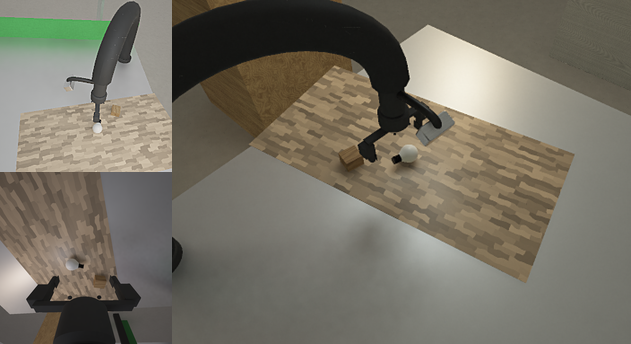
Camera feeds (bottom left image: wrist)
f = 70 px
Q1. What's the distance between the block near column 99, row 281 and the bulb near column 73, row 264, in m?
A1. I get 0.112 m.

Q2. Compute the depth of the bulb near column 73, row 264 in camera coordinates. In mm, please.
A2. The bulb near column 73, row 264 sits about 198 mm away.

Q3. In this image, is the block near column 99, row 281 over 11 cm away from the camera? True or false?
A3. true

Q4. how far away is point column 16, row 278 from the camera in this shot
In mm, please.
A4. 272 mm or so.

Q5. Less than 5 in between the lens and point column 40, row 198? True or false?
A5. false

